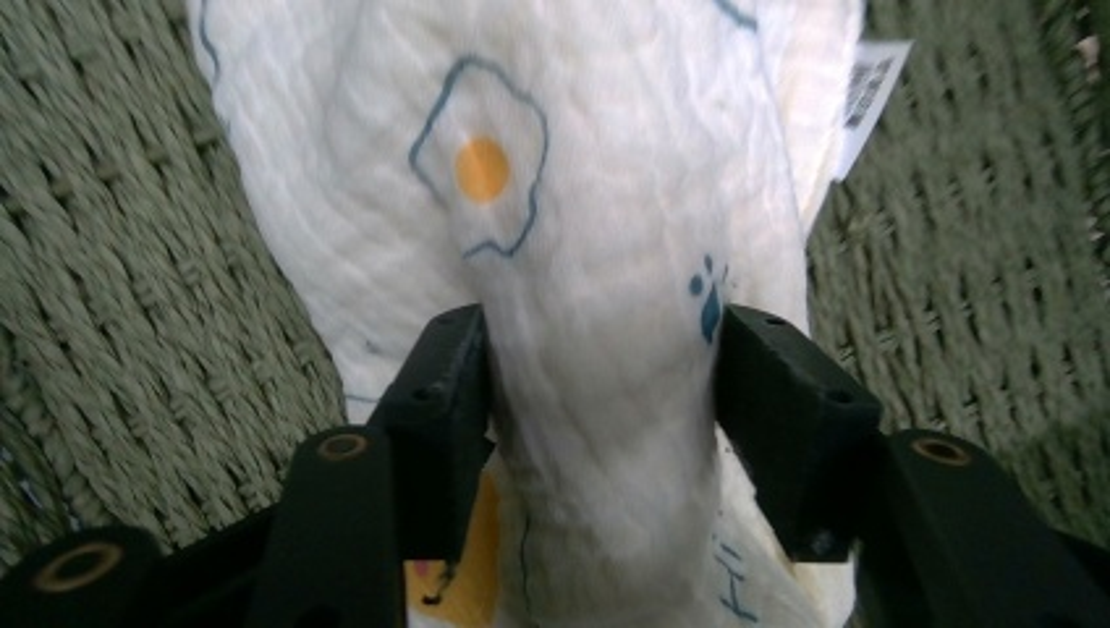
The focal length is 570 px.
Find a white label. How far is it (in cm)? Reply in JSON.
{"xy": [880, 56], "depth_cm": 12.6}
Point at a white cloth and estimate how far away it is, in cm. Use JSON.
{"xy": [553, 160], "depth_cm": 8.2}
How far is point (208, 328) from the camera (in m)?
0.126
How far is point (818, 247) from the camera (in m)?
0.133
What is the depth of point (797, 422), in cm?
7.2
